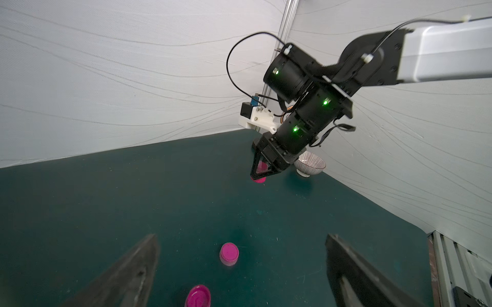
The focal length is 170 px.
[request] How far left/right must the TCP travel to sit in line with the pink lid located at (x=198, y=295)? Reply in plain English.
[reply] Relative to the jaws, the side-to-side position of the pink lid located at (x=198, y=295) is 5.9 centimeters left.
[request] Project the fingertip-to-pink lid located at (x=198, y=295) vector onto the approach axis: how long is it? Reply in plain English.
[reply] In the pointing direction, the distance still to close between the jaws and the pink lid located at (x=198, y=295) is 5.8 centimeters.
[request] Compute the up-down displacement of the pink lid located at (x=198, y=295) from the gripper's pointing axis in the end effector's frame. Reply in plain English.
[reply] In the tool frame, the up-or-down offset from the tool line to the pink lid located at (x=198, y=295) is 17.8 centimeters down.
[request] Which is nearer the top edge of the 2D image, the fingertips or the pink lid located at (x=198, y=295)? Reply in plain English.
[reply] The fingertips are closer to the top edge than the pink lid located at (x=198, y=295).
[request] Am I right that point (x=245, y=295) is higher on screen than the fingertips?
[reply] No.
